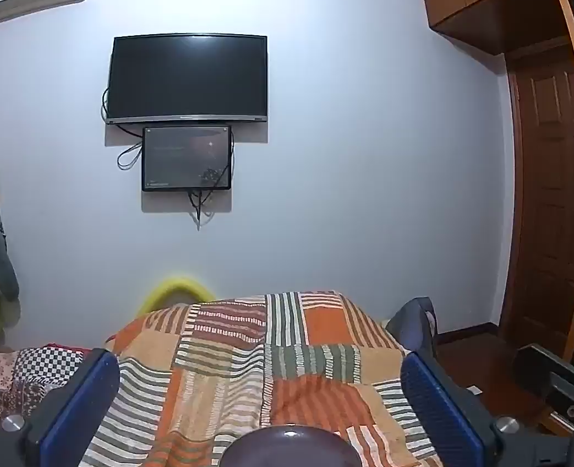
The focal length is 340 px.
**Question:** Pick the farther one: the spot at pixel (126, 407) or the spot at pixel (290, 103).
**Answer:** The spot at pixel (290, 103).

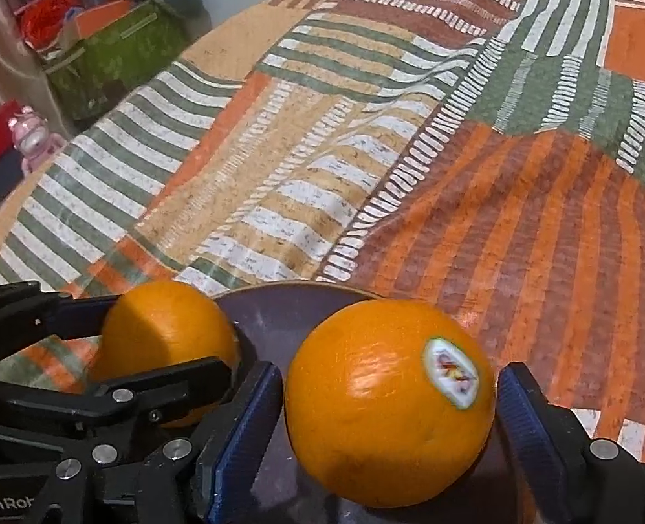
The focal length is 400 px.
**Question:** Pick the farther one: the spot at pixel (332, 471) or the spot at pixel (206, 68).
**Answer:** The spot at pixel (206, 68).

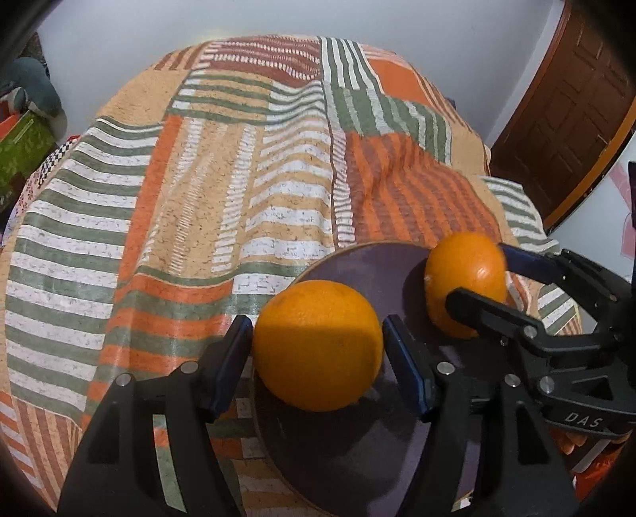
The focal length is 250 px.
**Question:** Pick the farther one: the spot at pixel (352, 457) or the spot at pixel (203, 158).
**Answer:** The spot at pixel (203, 158).

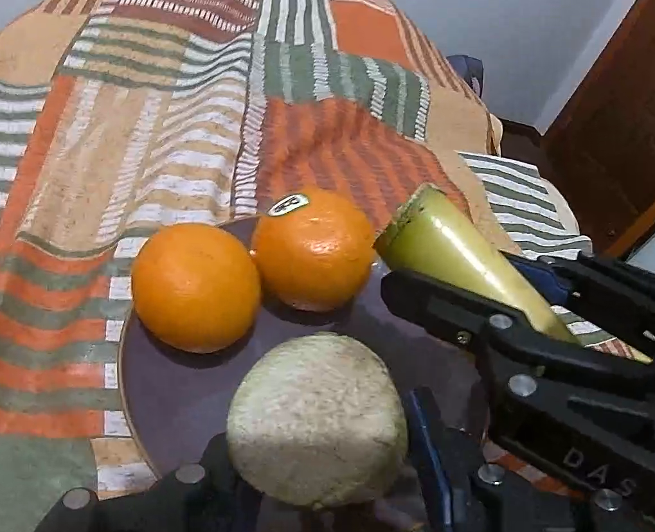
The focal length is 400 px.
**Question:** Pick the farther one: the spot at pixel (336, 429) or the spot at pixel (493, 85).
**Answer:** The spot at pixel (493, 85).

